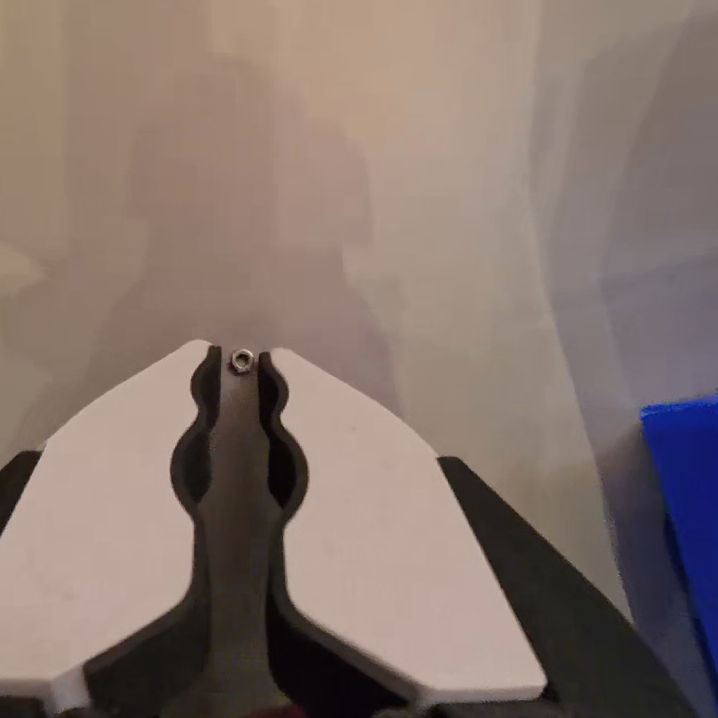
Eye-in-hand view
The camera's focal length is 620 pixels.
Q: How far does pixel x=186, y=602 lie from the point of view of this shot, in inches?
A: It's 2.7in away.
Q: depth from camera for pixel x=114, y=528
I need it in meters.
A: Approximately 0.076m.
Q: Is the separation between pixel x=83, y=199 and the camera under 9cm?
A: no
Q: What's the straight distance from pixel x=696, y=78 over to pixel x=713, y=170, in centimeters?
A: approx 2.3cm
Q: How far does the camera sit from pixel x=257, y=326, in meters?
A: 0.147m.
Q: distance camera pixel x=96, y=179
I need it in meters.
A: 0.141m or so.
